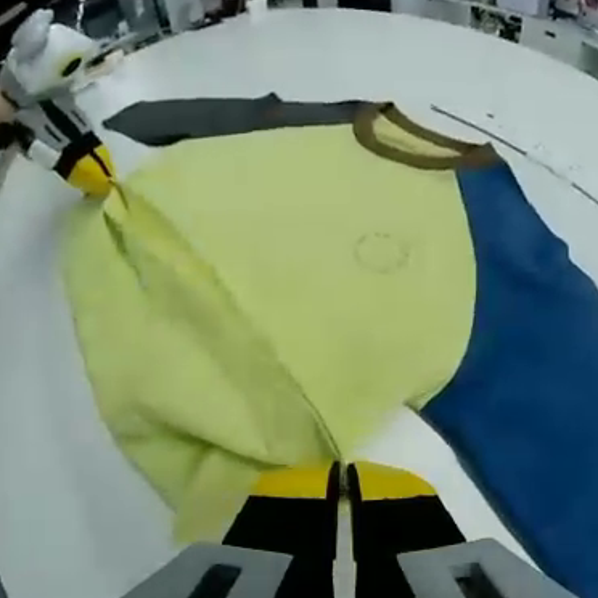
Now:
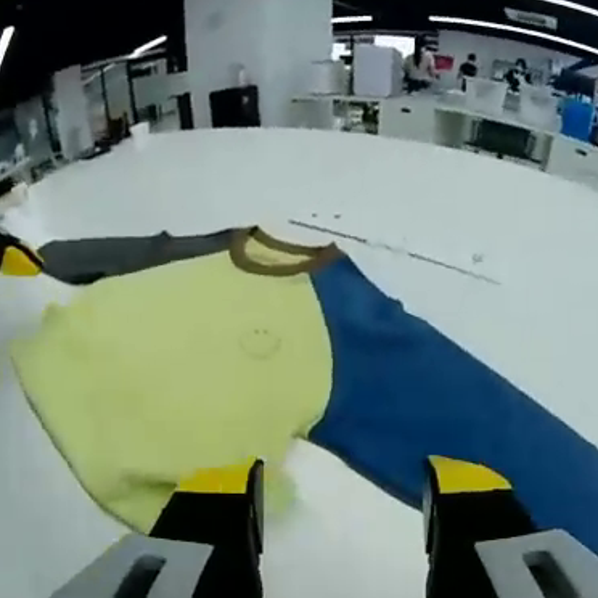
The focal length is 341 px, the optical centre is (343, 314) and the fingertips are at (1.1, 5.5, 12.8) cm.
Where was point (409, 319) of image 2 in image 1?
[573, 270]
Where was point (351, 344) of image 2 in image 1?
[500, 281]
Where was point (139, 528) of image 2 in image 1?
[159, 486]
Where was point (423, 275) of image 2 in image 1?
[588, 218]
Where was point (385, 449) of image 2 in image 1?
[506, 447]
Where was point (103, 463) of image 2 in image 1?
[128, 393]
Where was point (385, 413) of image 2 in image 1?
[527, 397]
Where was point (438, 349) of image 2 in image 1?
out of view
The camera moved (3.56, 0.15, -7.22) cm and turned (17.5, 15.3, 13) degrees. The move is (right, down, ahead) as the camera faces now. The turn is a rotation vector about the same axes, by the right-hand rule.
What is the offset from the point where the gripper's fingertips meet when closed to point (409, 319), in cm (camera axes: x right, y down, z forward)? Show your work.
Match in image 1: (573, 270)
Lens distortion: too large to triangulate
Estimated depth ≈ 30.1 cm
Right of the camera = (x - centre x) × depth / focal length = (409 - 343) × 30.1 / 341 = 5.8 cm
Down from the camera = (y - centre y) × depth / focal length = (319 - 314) × 30.1 / 341 = 0.4 cm
Offset = (right, down, depth) - fingertips = (5.8, 0.4, 30.1) - (1.1, 5.5, 12.8) = (4.7, -5.1, 17.3) cm
Would closing now pinch that exact spot? no
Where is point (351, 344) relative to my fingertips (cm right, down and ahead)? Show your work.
Match in image 1: (500, 281)
Lens distortion: too large to triangulate
Estimated depth ≈ 27.6 cm
Right of the camera = (x - centre x) × depth / focal length = (351 - 343) × 27.6 / 341 = 0.6 cm
Down from the camera = (y - centre y) × depth / focal length = (344 - 314) × 27.6 / 341 = 2.4 cm
Offset = (right, down, depth) - fingertips = (0.6, 2.4, 27.6) - (1.1, 5.5, 12.8) = (-0.5, -3.1, 14.8) cm
Would closing now pinch that exact spot? no
